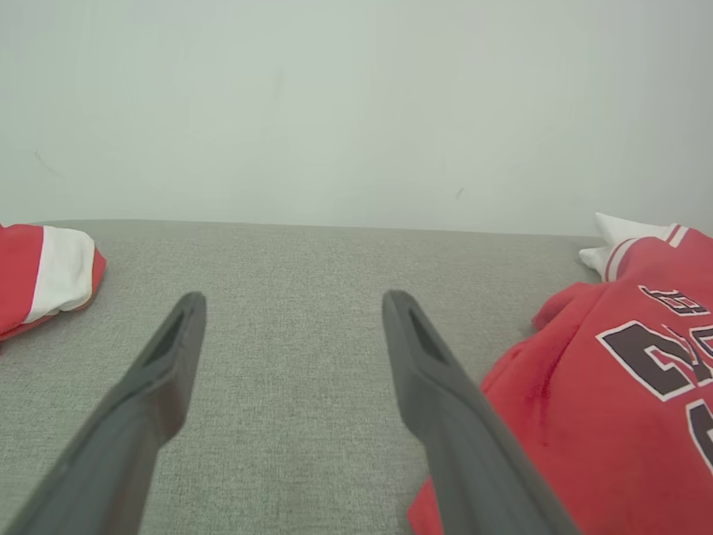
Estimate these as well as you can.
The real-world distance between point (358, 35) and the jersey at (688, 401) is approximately 51.0cm.
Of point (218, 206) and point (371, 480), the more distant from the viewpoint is point (218, 206).
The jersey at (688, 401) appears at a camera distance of 23.5cm.
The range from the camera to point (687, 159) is 71.4cm.
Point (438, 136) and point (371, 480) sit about 51.9cm from each other.
